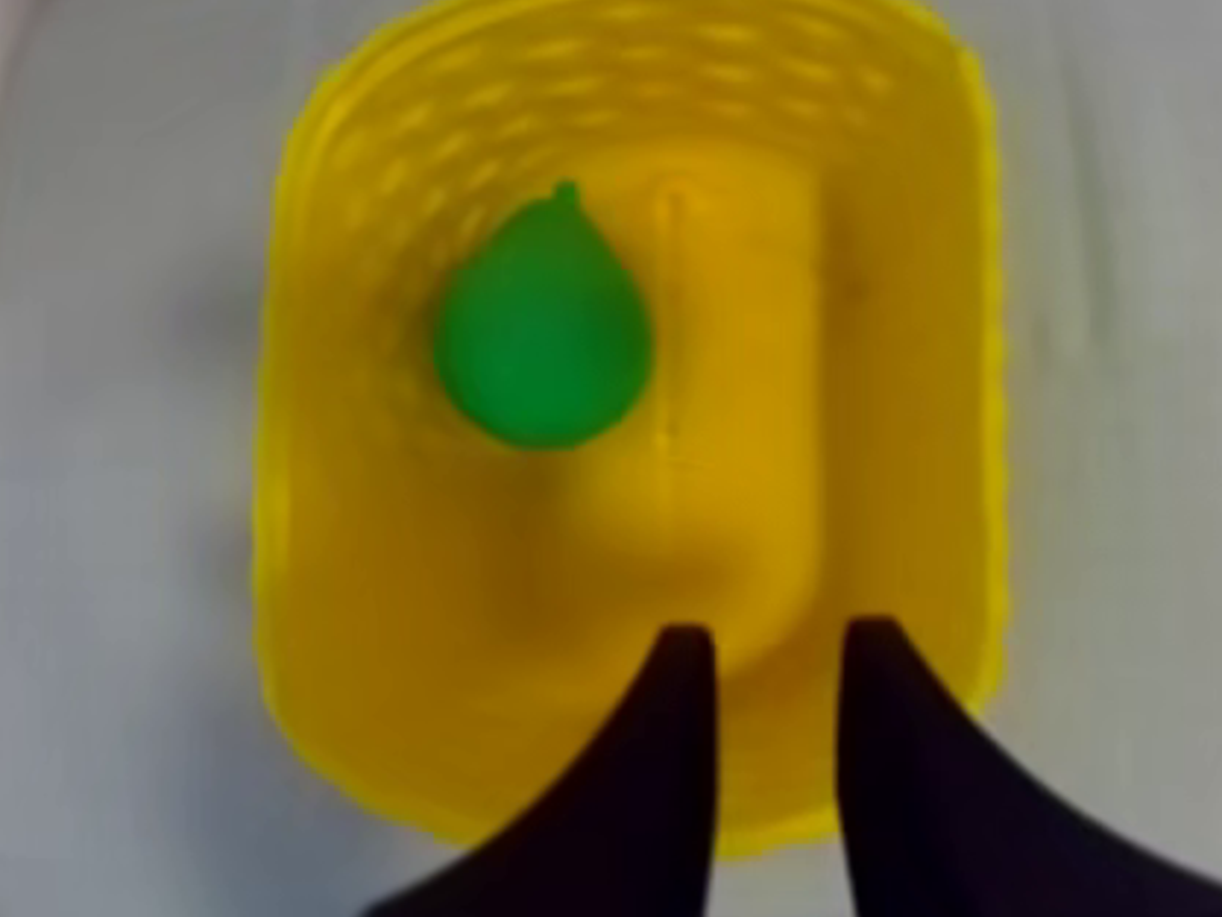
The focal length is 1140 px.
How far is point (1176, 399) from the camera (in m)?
0.368
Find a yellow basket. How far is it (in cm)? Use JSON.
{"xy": [335, 628], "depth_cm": 30.1}
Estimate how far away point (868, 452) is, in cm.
34.8
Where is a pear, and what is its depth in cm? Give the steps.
Location: (543, 323)
Edge pixels: (447, 390), (631, 276)
Size in pixels = √((631 − 447)² + (390 − 276)²) = 216 px
Physical size ≈ 6.5 cm
Distance from the camera = focal length × physical size ÷ size in pixels = 1140 × 6.5 ÷ 216 = 34.3 cm
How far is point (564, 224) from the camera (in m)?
0.352
